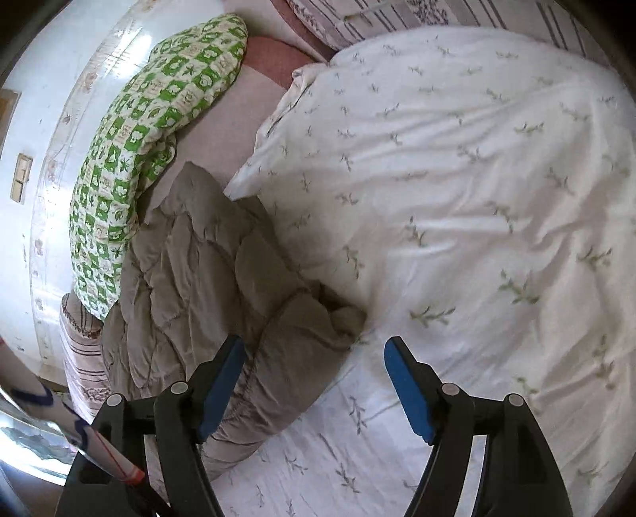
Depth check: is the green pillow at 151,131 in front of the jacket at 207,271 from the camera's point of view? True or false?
false
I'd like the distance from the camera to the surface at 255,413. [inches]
Estimated at 5.0 in.
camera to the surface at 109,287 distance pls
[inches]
Looks like 16.1 in.
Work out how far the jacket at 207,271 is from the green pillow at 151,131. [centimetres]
They're about 30.6 cm apart.
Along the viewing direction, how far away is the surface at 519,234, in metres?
Roughly 0.101 m.
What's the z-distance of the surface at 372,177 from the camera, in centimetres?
That's 18.9 cm.
